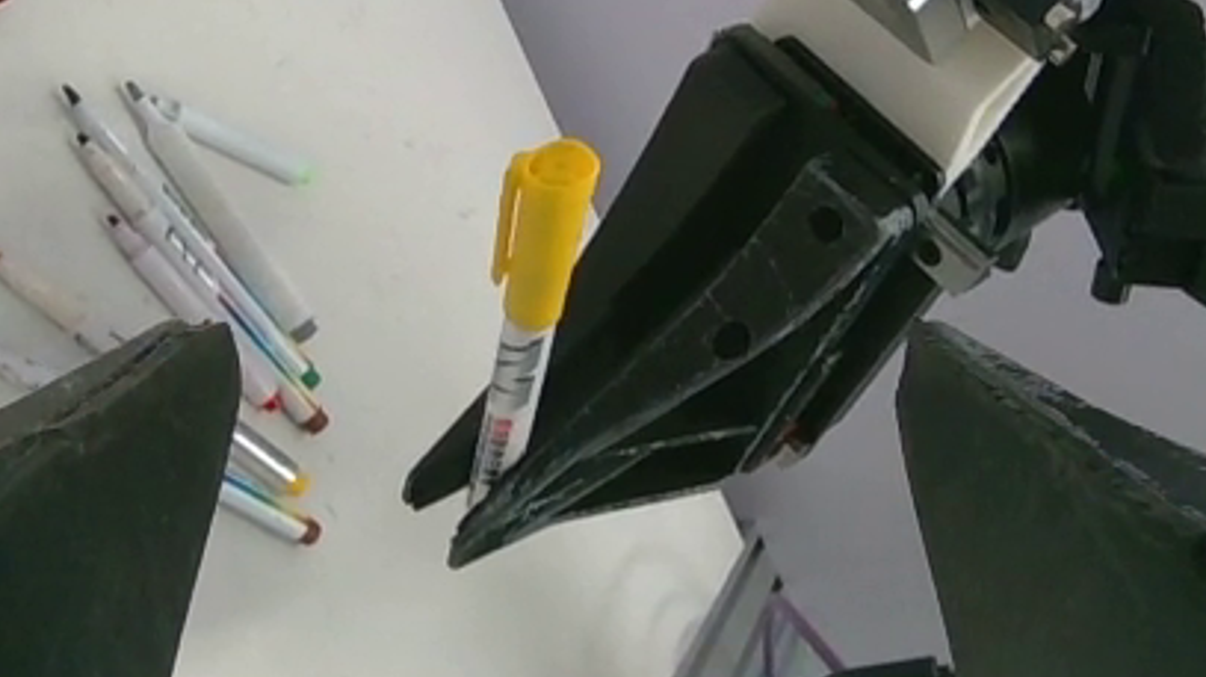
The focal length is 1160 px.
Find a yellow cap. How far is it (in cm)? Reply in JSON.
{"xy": [548, 187], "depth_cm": 18.7}
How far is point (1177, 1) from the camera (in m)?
0.286
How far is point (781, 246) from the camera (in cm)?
24.0
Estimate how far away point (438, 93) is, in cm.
63.1
